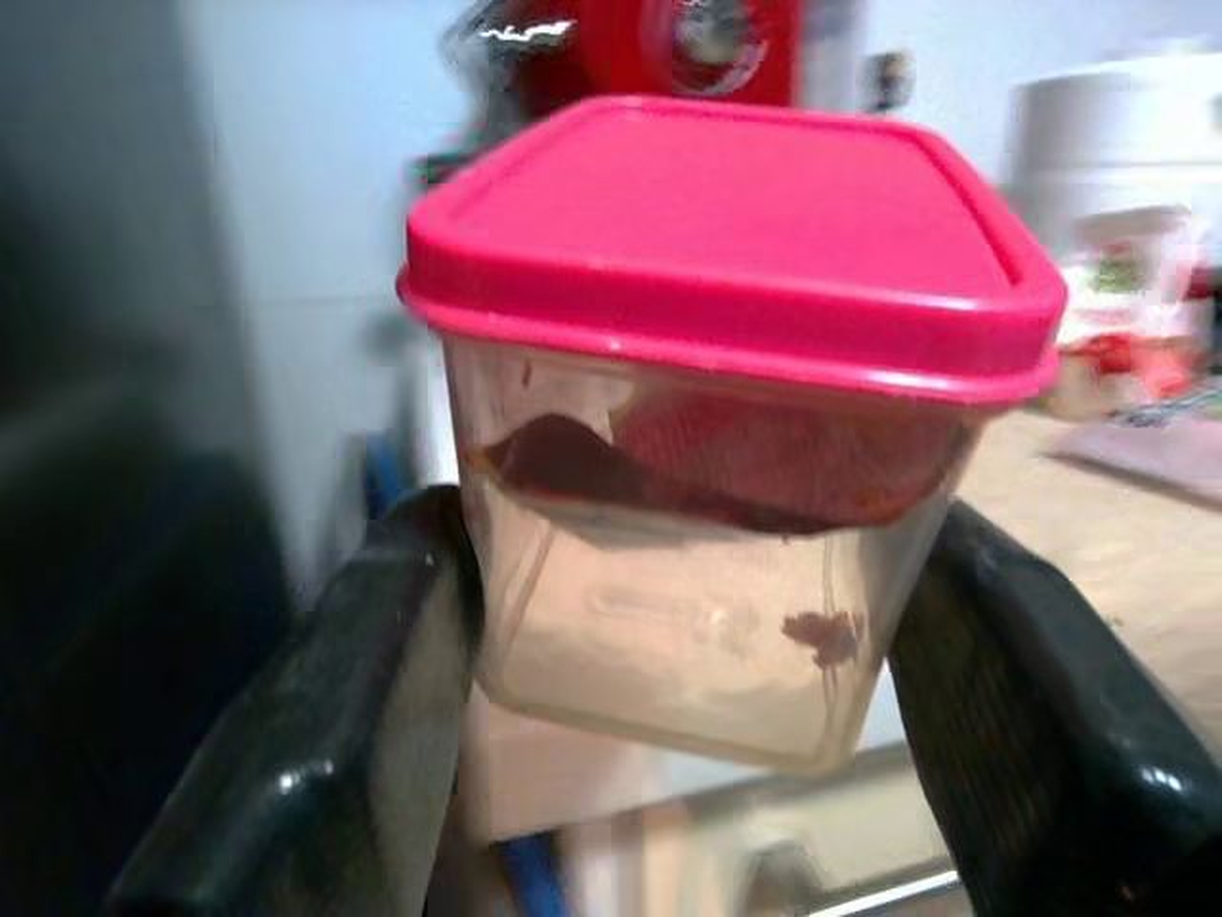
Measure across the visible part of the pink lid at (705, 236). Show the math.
True span ≈ 5.8 cm
Opposite edges: (420, 203), (1059, 277)
Apparent span = √((1059 − 420)² + (277 − 203)²) = 643 px
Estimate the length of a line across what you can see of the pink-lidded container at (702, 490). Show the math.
True span ≈ 9.9 cm
Opposite edges: (665, 743), (758, 110)
Apparent span = √((758 − 665)² + (743 − 110)²) = 640 px
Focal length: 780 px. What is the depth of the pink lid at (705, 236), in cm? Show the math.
Distance = focal length × true span ÷ apparent span = 780 × 5.8 ÷ 643 = 7.0 cm
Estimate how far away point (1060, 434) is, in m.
0.434
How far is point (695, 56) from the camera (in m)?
0.501
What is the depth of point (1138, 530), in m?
0.321
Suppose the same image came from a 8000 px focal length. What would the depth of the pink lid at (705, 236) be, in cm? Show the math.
Distance = focal length × true span ÷ apparent span = 8000 × 5.8 ÷ 643 = 72.2 cm
